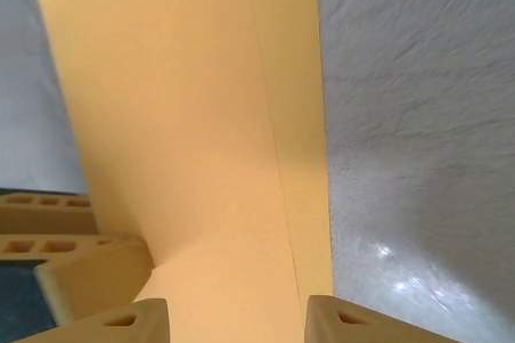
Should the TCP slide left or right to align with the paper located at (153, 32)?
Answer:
Left, judging by the image.
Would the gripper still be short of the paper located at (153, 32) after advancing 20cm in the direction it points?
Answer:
No.
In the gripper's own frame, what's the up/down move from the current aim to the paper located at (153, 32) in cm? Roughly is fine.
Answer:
About 4cm up.
